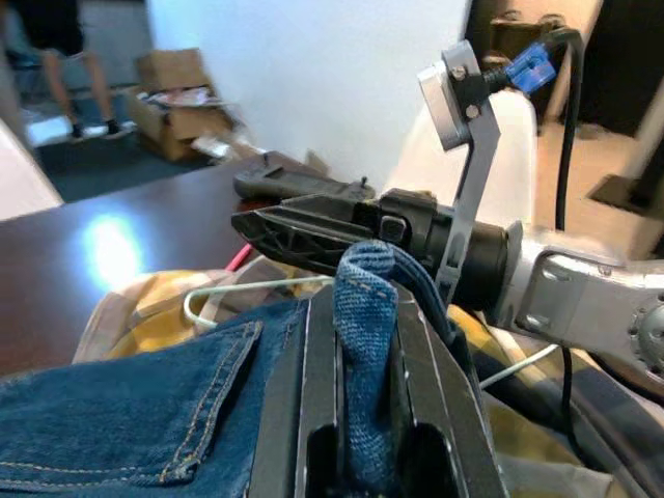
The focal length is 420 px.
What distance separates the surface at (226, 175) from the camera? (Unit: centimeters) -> Approximately 73.5 cm.
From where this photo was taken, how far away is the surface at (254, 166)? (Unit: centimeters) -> 76.2 cm or so.
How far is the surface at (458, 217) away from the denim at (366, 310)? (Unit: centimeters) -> Close to 15.5 cm.
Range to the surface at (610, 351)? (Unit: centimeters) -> The surface at (610, 351) sits about 21.1 cm away.
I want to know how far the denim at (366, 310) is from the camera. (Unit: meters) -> Depth: 0.076 m.
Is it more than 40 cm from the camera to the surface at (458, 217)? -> no
